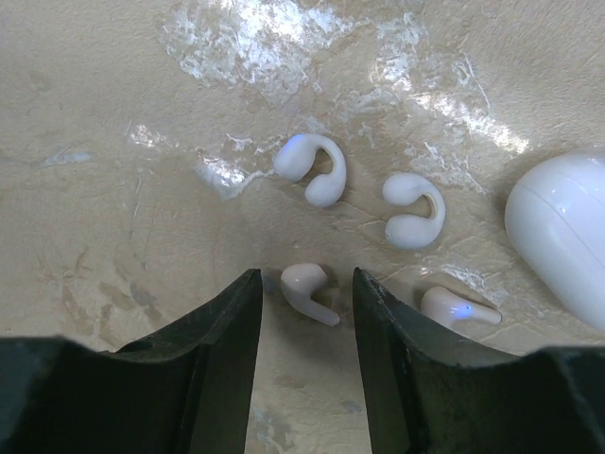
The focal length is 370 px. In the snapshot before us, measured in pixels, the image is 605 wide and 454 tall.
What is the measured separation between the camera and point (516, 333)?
0.485ft

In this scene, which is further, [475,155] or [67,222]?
[67,222]

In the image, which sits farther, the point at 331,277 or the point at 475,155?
the point at 331,277

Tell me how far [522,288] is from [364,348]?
0.071 meters

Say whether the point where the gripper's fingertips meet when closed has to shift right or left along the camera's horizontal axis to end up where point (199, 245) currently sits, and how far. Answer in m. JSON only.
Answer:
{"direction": "left", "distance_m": 0.046}

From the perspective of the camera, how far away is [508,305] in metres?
0.145

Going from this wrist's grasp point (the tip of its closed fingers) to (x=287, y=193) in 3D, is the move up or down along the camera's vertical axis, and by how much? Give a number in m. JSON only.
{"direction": "up", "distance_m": 0.033}

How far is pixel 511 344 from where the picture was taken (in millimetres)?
149

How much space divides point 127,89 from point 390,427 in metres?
0.150

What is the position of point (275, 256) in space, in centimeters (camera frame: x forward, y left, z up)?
(15.5, 1.4, -1.0)

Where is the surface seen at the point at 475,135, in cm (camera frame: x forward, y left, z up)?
(13.1, -5.9, 3.4)

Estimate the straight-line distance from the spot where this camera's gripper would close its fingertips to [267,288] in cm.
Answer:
2.0

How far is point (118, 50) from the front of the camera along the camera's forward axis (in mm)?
143

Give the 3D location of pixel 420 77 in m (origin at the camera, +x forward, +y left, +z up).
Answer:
(0.129, -0.039, 0.054)

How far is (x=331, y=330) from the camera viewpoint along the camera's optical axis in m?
0.160

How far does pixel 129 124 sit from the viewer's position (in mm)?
150

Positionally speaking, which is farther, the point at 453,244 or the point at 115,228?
the point at 115,228

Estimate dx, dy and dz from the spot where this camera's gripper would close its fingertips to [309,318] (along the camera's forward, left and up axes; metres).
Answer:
(0.011, -0.001, -0.019)

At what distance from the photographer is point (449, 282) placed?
0.482ft

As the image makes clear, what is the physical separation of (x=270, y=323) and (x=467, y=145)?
0.352ft

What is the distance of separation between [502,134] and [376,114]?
4.5cm

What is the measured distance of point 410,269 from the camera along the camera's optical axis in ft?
0.484

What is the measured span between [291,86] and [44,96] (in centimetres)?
10.4

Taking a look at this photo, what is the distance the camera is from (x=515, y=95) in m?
0.126

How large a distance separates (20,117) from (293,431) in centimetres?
18.6
